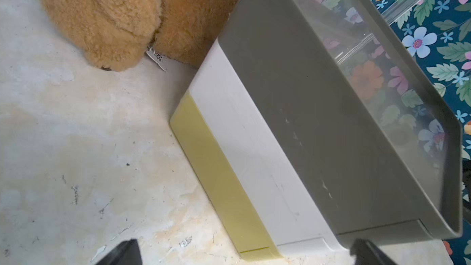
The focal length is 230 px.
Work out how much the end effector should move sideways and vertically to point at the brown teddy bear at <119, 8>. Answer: left by 123 mm and up by 83 mm
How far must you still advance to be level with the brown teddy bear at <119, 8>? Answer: 175 mm
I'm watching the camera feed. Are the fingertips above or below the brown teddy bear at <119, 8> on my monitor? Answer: below
